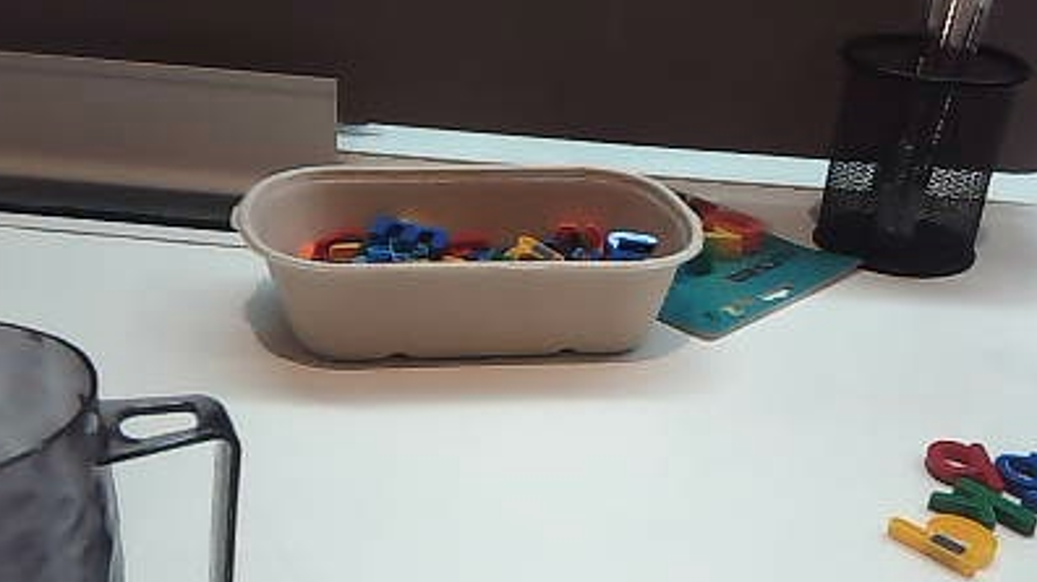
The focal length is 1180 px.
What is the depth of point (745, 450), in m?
0.438
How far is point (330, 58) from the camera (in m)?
0.664
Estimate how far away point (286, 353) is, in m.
0.480
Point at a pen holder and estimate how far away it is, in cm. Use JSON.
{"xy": [918, 137], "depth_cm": 56.7}
